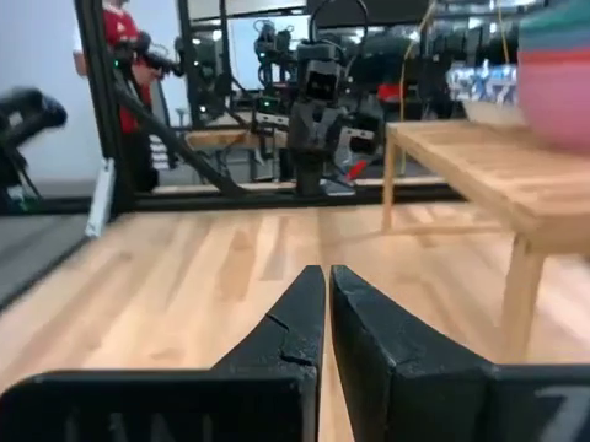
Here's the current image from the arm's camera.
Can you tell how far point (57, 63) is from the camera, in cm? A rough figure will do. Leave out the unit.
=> 273
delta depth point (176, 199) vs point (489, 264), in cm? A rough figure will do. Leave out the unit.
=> 27
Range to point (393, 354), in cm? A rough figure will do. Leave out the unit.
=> 6
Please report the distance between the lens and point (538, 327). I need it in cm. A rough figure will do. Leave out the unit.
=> 39
